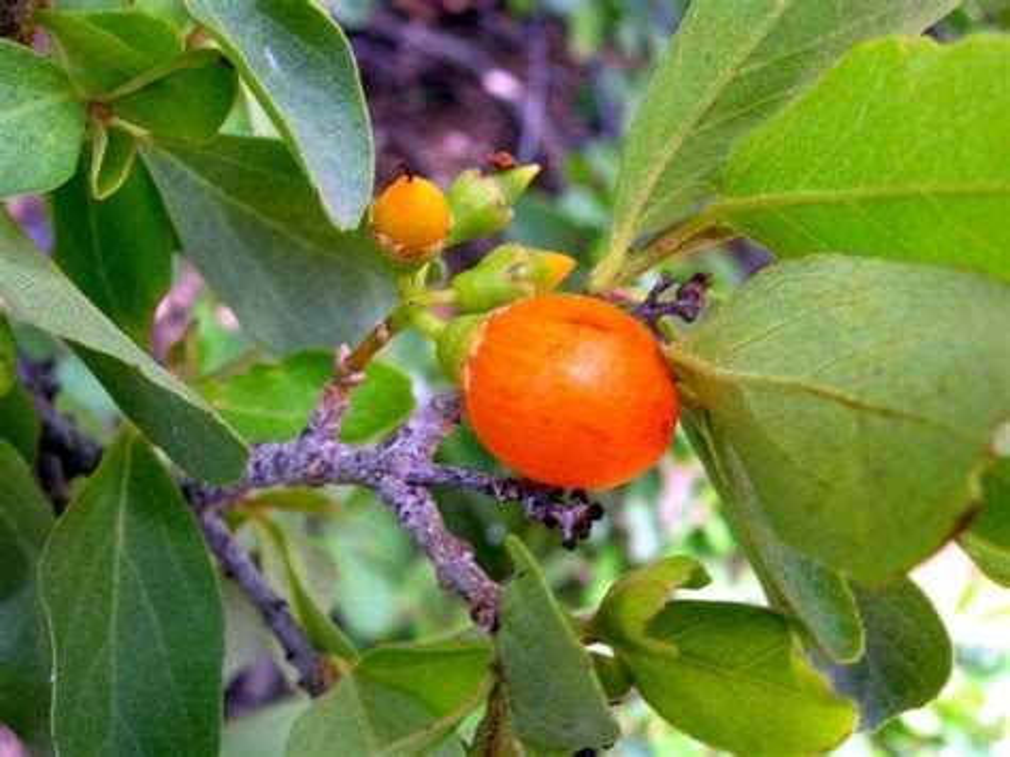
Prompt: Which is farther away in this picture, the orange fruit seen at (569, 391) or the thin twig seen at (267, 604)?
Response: the thin twig

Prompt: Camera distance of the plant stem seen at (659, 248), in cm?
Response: approx. 18.3 cm

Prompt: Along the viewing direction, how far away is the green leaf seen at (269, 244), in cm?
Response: approx. 21.2 cm

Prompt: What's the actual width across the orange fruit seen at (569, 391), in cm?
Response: approx. 1.6 cm

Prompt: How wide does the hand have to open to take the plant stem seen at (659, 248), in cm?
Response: approx. 0.2 cm

